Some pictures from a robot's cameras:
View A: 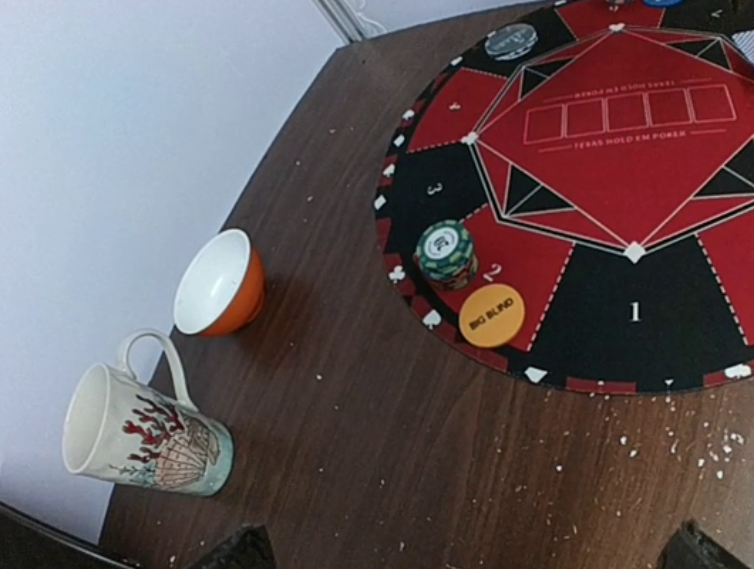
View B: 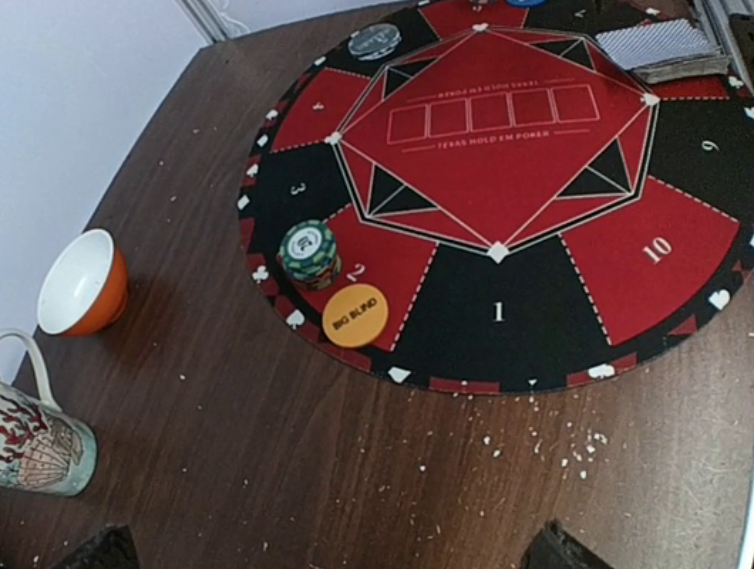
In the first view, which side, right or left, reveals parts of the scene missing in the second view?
left
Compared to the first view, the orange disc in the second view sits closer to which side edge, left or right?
left
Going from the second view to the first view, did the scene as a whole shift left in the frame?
no
